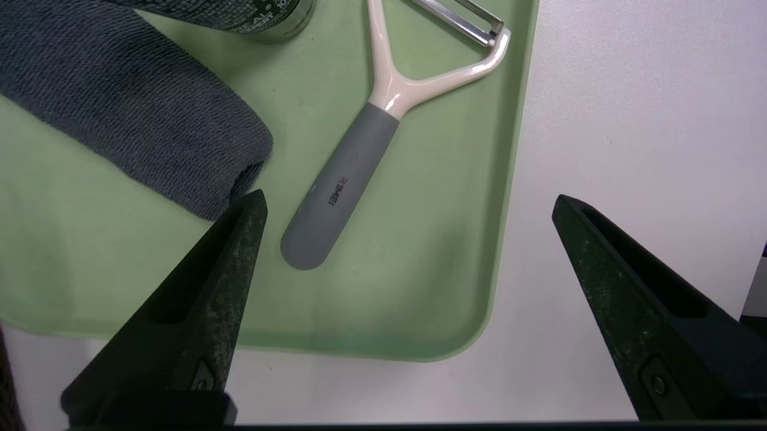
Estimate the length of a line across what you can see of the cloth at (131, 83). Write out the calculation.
True size ≈ 5.4 cm
Edges: (89, 149), (163, 34)
Size in pixels = √((163 − 89)² + (149 − 34)²) = 137 px
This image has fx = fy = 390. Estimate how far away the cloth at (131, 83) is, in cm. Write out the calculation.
Distance from the camera = focal length × true size ÷ size in pixels = 390 × 5.4 ÷ 137 = 15.4 cm
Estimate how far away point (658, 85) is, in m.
0.178
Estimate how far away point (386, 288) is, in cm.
20.6
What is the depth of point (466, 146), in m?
0.186
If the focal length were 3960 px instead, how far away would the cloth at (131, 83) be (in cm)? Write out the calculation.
Distance from the camera = focal length × true size ÷ size in pixels = 3960 × 5.4 ÷ 137 = 156.1 cm
